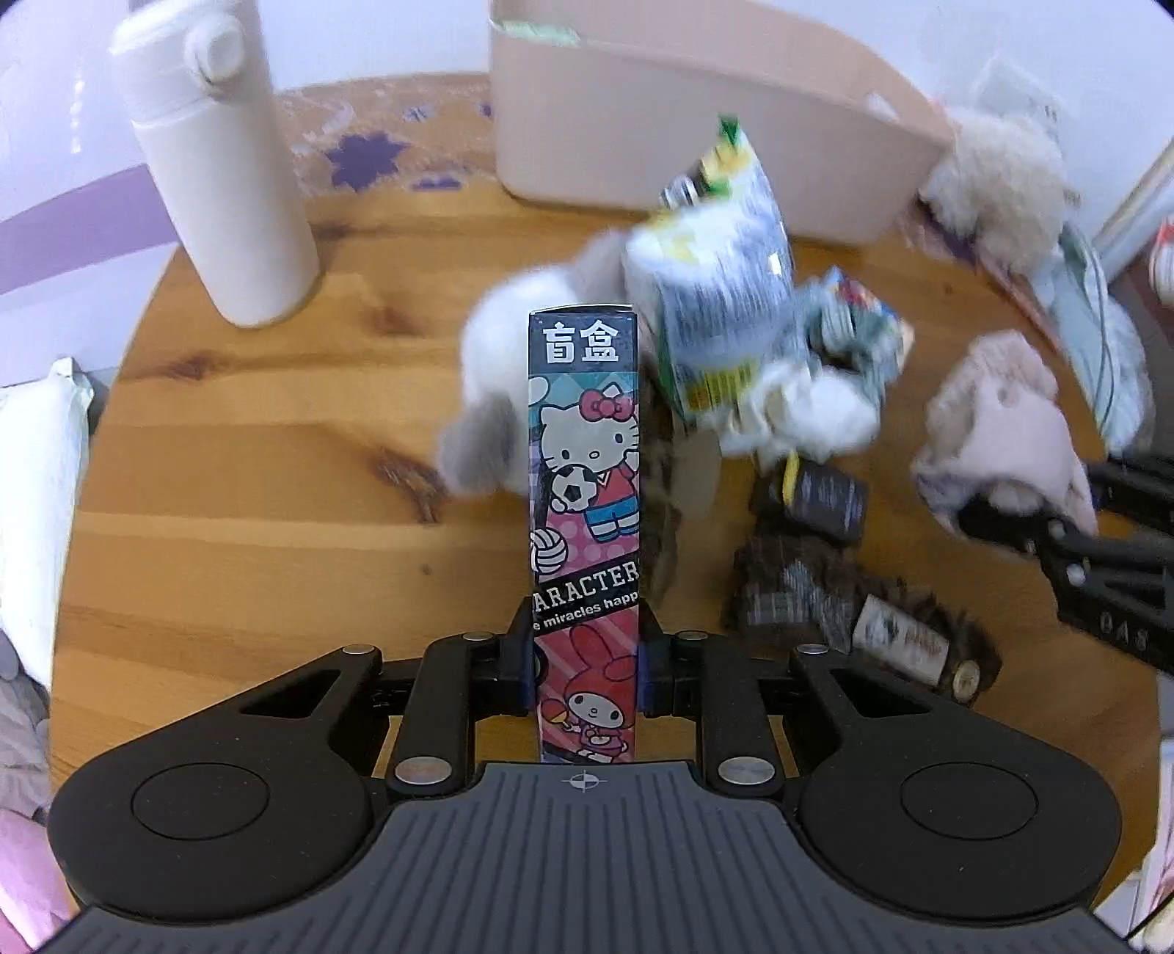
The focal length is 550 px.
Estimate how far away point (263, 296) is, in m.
0.221
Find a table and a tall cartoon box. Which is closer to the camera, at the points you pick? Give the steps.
Table: at (243, 528), depth ≈ 20.4 cm
Tall cartoon box: at (585, 470), depth ≈ 10.9 cm
Compare the depths: 10.9 < 20.4
Closer: tall cartoon box
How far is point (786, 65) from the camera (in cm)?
33.5
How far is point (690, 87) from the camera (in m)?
0.209
